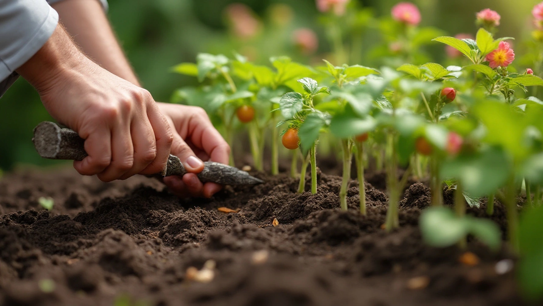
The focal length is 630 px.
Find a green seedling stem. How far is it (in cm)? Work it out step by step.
Pixel: (360, 176)
Edge pixels: (358, 142), (363, 215)
Span in pixels = sqrt((363 - 358)^2 + (215 - 142)^2) = 73 px
Real span: about 8.1 cm
Distance = focal length * real span / span in pixels = 630 * 8.1 / 73 = 69.9 cm
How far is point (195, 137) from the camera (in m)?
0.96
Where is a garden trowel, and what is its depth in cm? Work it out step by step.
Pixel: (74, 151)
Edge pixels: (34, 137), (263, 182)
Span in pixels = sqrt((263 - 34)^2 + (182 - 137)^2) = 233 px
Real span: about 26.8 cm
Distance = focal length * real span / span in pixels = 630 * 26.8 / 233 = 72.5 cm
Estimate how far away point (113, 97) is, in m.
0.71
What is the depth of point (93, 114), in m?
0.69
